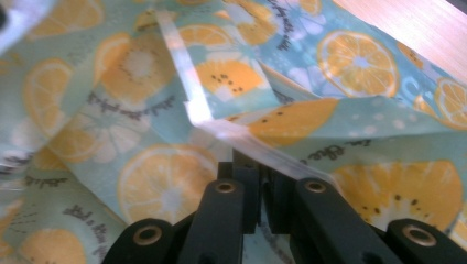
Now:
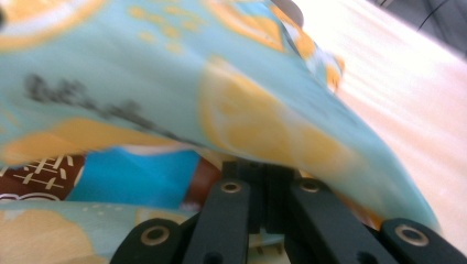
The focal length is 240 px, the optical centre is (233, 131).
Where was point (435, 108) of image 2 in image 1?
out of view
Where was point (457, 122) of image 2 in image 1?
out of view
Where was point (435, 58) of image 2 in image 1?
out of view
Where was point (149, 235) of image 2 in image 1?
on the gripper
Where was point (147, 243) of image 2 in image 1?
on the gripper
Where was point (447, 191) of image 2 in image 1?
out of view
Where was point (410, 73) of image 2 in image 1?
out of view
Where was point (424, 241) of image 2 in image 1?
on the gripper
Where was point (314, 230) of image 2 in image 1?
on the gripper
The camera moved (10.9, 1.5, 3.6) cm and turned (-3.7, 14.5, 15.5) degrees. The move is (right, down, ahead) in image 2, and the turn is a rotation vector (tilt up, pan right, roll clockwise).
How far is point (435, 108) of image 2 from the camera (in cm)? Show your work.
In image 1: out of view, so can't triangulate
Estimated depth ≈ 21.7 cm
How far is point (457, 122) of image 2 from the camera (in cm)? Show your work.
In image 1: out of view, so can't triangulate
Estimated depth ≈ 21.7 cm
